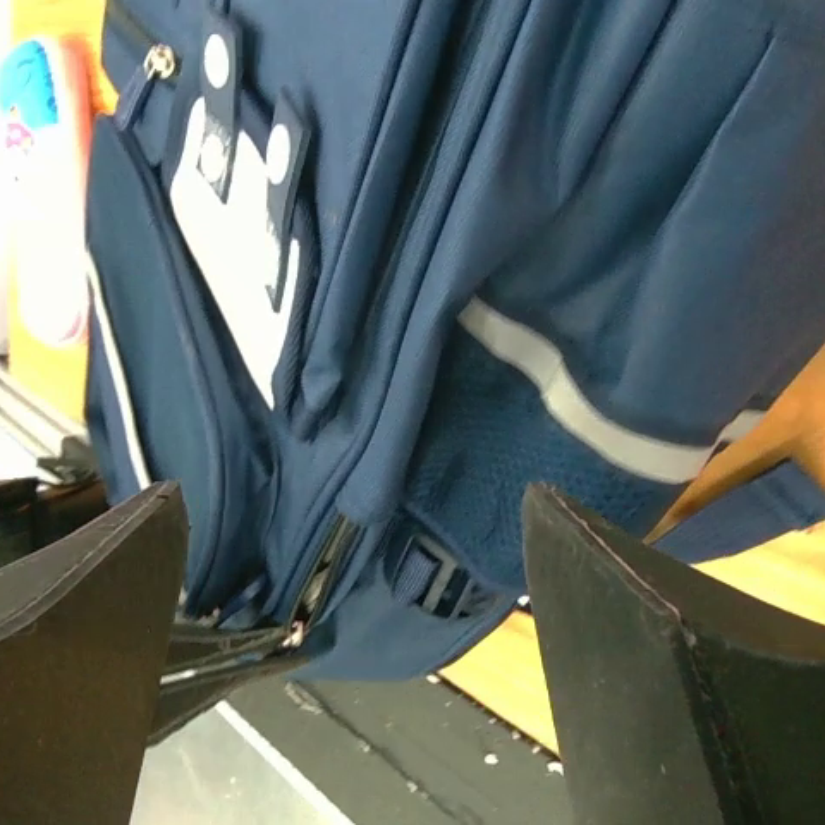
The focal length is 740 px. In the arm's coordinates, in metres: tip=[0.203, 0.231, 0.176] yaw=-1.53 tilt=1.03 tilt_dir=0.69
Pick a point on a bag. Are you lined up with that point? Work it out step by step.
Bag: at (495, 232)
Spot straight below the gripper: (532, 449)
Error right in the image ≈ 0.012 m (measured in the arm's xy plane; from this camera angle, the point appears left of the landing spot)
Error up in the image ≈ 0.055 m
Image right, in the arm's axes = (cos(yaw), sin(yaw)) = (cos(-1.53), sin(-1.53)) = (0.041, -0.999)
Image up, in the arm's axes = (-sin(yaw), cos(yaw)) = (0.999, 0.041)
Move = error right * image right + error up * image up = 0.012 * (0.041, -0.999) + 0.055 * (0.999, 0.041) = (0.055, -0.010) m
Target = tip + move = (0.203, 0.231) + (0.055, -0.010) = (0.258, 0.221) m
Distance to move = sqrt(0.055^2 + (-0.010)^2) = 0.056 m
Lined up (within 0.02 m)? 0.056 >= 0.02, so no
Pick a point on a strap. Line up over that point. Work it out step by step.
Strap: at (777, 502)
Spot straight below the gripper: (532, 449)
Error right in the image ≈ 0.038 m
Error up in the image ≈ -0.025 m
Image right, in the arm's axes = (cos(yaw), sin(yaw)) = (cos(-1.53), sin(-1.53)) = (0.041, -0.999)
Image up, in the arm's axes = (-sin(yaw), cos(yaw)) = (0.999, 0.041)
Move = error right * image right + error up * image up = 0.038 * (0.041, -0.999) + (-0.025) * (0.999, 0.041) = (-0.023, -0.039) m
Target = tip + move = (0.203, 0.231) + (-0.023, -0.039) = (0.180, 0.192) m
Distance to move = sqrt((-0.023)^2 + (-0.039)^2) = 0.045 m
Lined up to begin with (within 0.02 m)? 0.045 >= 0.02, so no
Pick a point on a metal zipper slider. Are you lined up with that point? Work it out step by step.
Metal zipper slider: at (160, 64)
Spot straight below the gripper: (532, 449)
Error right in the image ≈ -0.154 m
Error up in the image ≈ 0.133 m
Image right, in the arm's axes = (cos(yaw), sin(yaw)) = (cos(-1.53), sin(-1.53)) = (0.041, -0.999)
Image up, in the arm's axes = (-sin(yaw), cos(yaw)) = (0.999, 0.041)
Move = error right * image right + error up * image up = -0.154 * (0.041, -0.999) + 0.133 * (0.999, 0.041) = (0.127, 0.159) m
Target = tip + move = (0.203, 0.231) + (0.127, 0.159) = (0.330, 0.390) m
Distance to move = sqrt(0.127^2 + 0.159^2) = 0.203 m
Lined up (within 0.02 m)? 0.203 >= 0.02, so no
